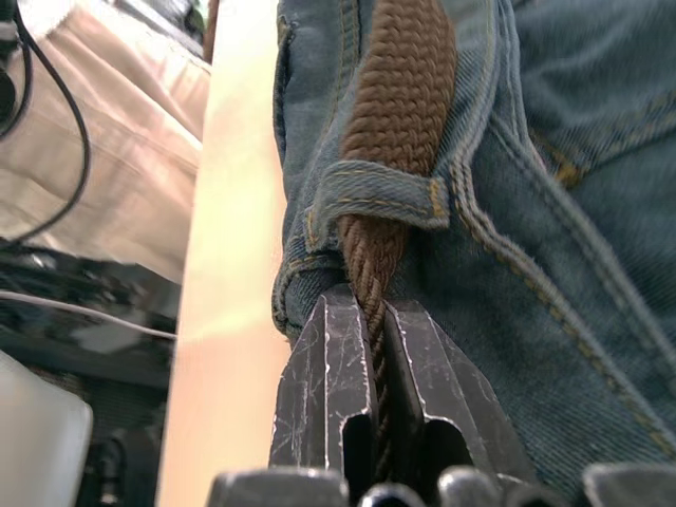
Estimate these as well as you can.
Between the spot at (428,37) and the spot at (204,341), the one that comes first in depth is the spot at (428,37).
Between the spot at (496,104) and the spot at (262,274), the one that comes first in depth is the spot at (496,104).
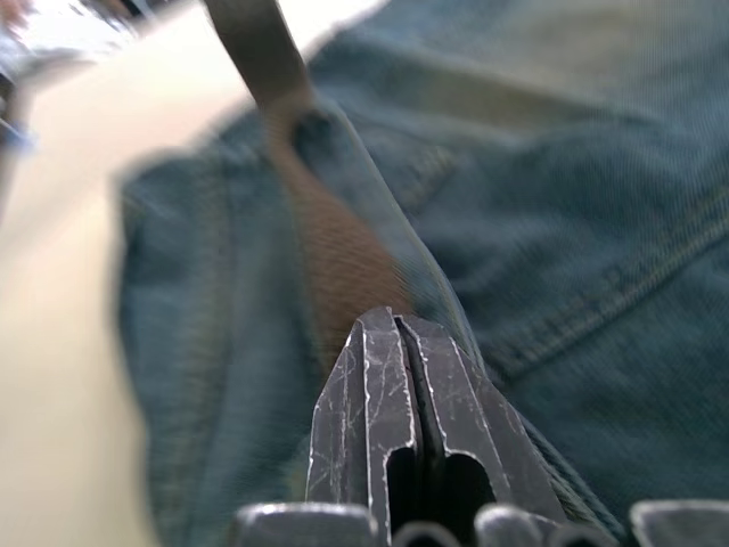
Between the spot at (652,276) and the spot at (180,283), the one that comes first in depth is the spot at (652,276).
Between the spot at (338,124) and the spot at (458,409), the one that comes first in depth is the spot at (458,409).
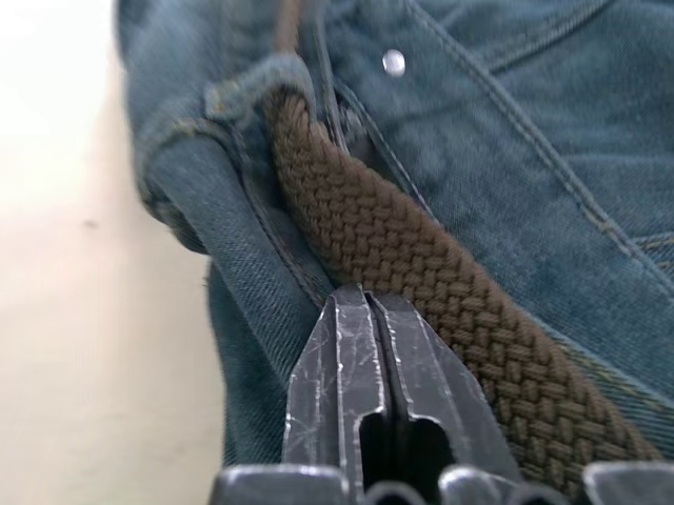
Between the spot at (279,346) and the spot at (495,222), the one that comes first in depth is the spot at (279,346).
